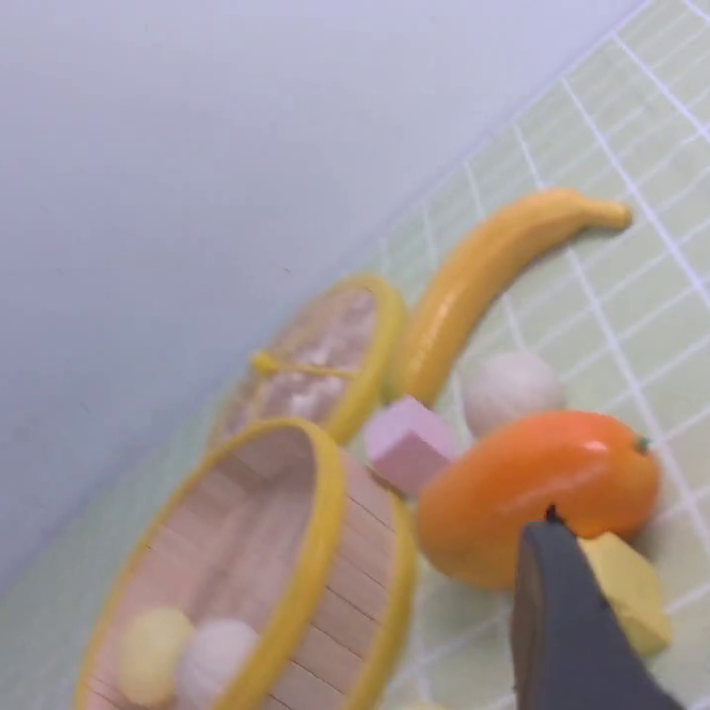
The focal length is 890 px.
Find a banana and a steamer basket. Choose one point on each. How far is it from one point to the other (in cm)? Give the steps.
Banana: pixel (555, 213), depth ≈ 52.9 cm
Steamer basket: pixel (274, 548), depth ≈ 54.2 cm
Difference in the image plane ≈ 26.1 cm
Depth difference = 54.2 − 52.9 = 1.3 cm
Straight-line distance = √(difference in the image plane² + depth difference²) = √(26.1² + 1.3²) = 26.1 cm
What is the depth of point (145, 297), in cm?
83.4
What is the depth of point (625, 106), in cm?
59.0
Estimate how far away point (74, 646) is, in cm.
75.9
